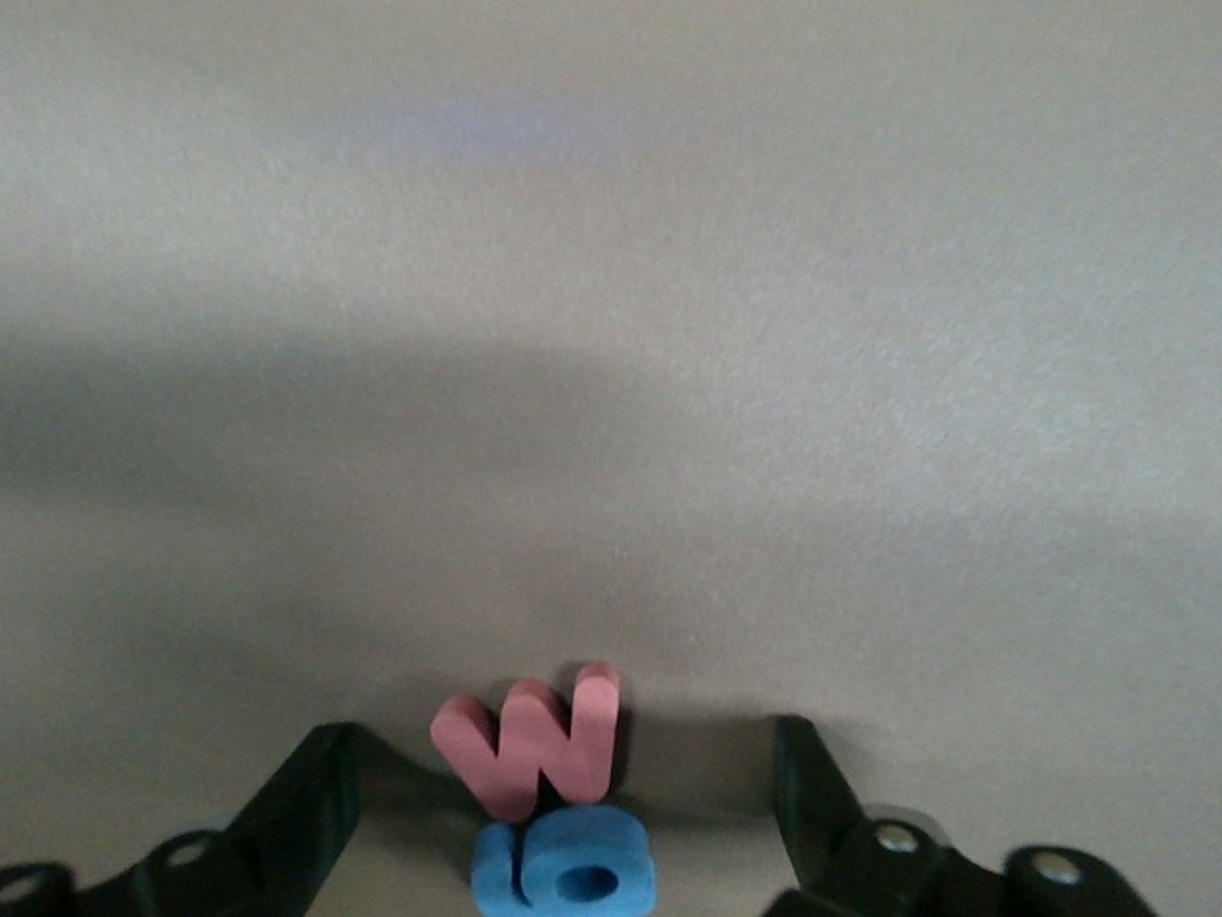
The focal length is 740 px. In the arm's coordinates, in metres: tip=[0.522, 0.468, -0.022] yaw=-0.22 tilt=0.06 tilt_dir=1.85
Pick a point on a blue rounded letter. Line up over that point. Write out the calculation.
Blue rounded letter: at (566, 872)
Where the gripper would land: (566, 730)
Gap right in the picture ≈ 0.002 m
Gap up in the picture ≈ -0.017 m
Picture right, in the arm's axes = (cos(yaw), sin(yaw)) = (cos(-0.22), sin(-0.22)) = (0.976, -0.218)
Picture up, in the arm's axes = (-sin(yaw), cos(yaw)) = (0.218, 0.976)
Move = gap right · picture right + gap up · picture up = 0.002 · (0.976, -0.218) + (-0.017) · (0.218, 0.976) = (-0.002, -0.017) m
Goal = tip + move = (0.522, 0.468) + (-0.002, -0.017) = (0.520, 0.451) m
Distance to move = √((-0.002)² + (-0.017)²) = 0.017 m
Lined up to begin with (within 0.02 m)? 0.017 < 0.02, so yes
